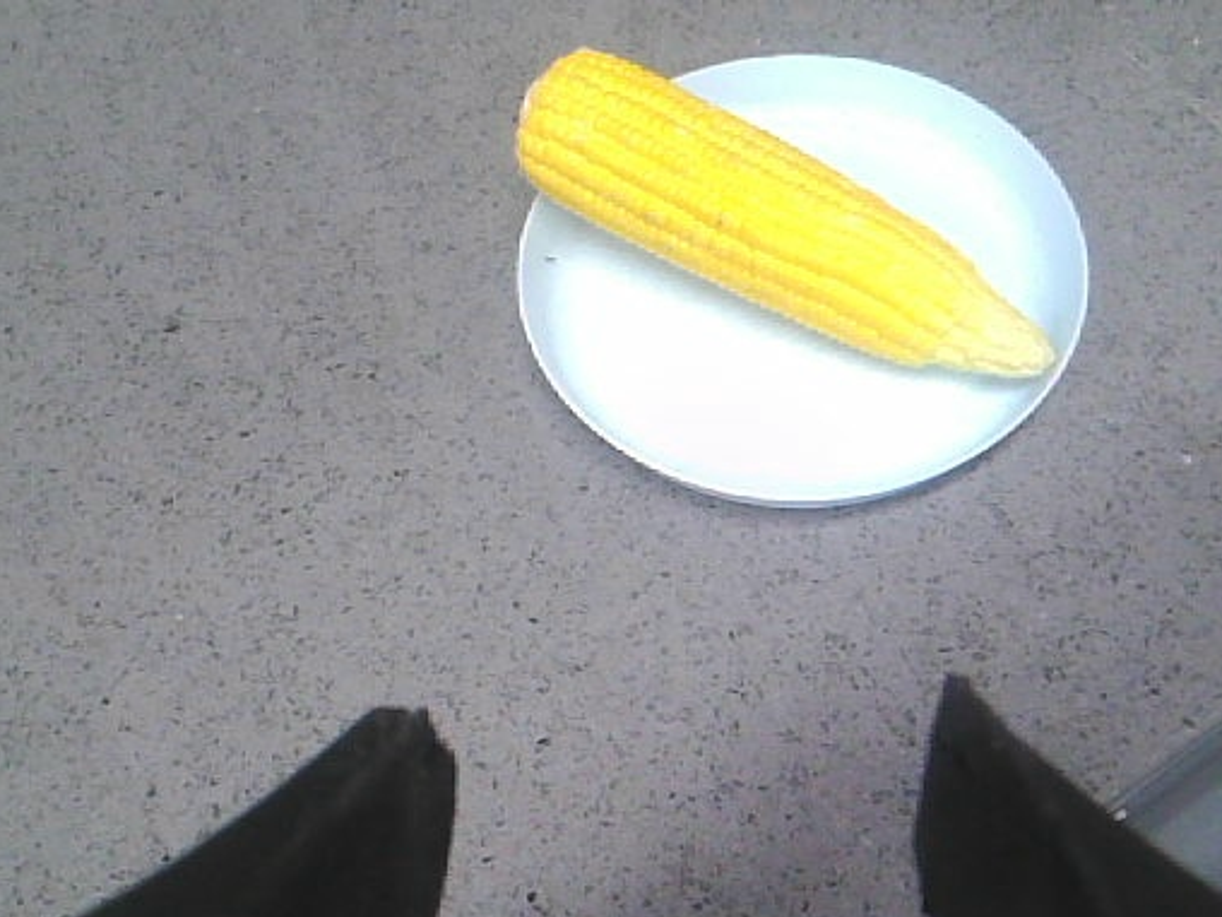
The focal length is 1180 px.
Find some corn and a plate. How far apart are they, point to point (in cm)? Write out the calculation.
Corn: at (621, 145), depth: about 35.8 cm
Plate: at (744, 407), depth: about 37.2 cm
Offset in the image plane: about 8.7 cm
Depth offset = 37.2 - 35.8 = 1.4 cm
Distance = sqrt(offset in the image plane^2 + depth offset^2) = sqrt(8.7^2 + 1.4^2) = 8.8 cm
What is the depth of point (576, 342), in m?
0.38
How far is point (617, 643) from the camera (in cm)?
34.2
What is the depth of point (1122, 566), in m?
0.35
